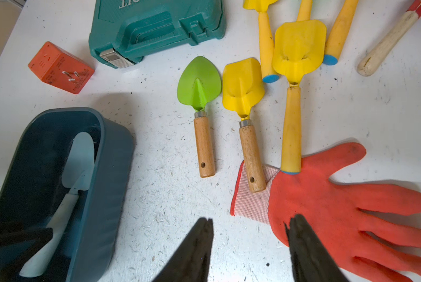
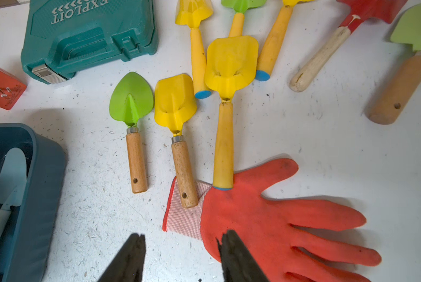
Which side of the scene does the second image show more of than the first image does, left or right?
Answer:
Right
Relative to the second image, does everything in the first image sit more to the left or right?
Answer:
Right
